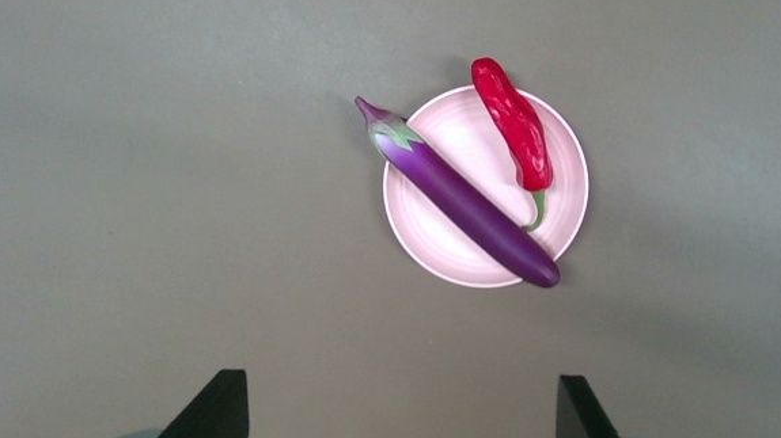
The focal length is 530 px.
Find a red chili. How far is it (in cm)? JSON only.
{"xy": [518, 122], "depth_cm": 47.2}
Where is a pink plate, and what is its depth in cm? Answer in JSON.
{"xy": [454, 122], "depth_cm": 52.5}
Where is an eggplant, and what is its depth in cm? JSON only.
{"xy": [400, 145], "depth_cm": 47.4}
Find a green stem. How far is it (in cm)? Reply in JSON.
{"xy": [538, 197], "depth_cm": 51.7}
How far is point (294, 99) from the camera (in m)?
0.539
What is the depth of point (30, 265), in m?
0.586
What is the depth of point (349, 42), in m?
0.527
